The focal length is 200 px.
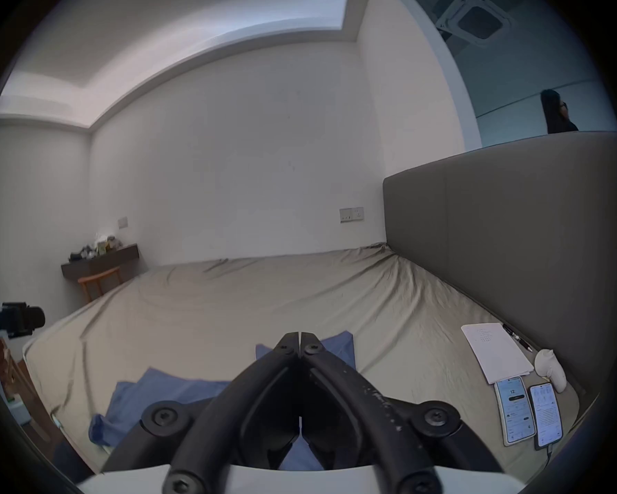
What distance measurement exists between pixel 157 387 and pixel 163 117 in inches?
80.34

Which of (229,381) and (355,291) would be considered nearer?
(229,381)

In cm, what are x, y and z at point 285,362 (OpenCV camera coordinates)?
(-1.0, 5.2, 7.7)

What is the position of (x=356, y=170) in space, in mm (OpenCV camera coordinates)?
(350, -556, 1332)

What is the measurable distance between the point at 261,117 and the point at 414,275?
1464mm

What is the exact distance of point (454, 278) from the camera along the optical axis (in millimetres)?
618

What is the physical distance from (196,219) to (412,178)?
153.3 centimetres

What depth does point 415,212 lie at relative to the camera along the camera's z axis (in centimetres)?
89.4

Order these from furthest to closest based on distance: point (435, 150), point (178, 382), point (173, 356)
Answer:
1. point (435, 150)
2. point (173, 356)
3. point (178, 382)

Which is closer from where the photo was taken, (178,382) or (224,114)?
(178,382)

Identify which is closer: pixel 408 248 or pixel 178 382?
pixel 178 382

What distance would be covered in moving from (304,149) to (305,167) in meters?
0.134

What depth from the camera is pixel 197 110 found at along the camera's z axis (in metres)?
1.220

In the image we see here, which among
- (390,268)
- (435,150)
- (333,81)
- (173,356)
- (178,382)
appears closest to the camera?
(178,382)

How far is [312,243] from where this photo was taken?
1.446 meters

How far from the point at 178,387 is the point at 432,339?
63.8cm

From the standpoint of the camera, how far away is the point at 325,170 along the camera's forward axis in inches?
52.63

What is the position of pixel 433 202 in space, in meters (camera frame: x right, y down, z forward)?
(0.531, -0.189, 0.709)

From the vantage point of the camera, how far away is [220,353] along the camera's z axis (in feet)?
1.466

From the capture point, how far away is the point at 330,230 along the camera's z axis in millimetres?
1426

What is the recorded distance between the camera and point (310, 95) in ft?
3.984

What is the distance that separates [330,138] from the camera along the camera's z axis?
1288mm

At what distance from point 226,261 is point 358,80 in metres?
1.803
